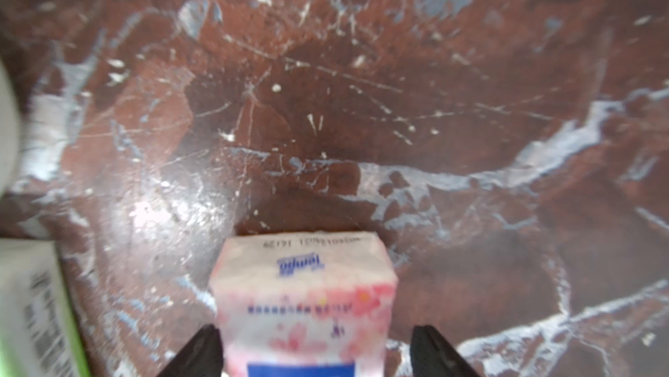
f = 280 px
- the box located at (4, 366) or the pink floral pocket tissue packet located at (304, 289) nearest fingertips: the pink floral pocket tissue packet
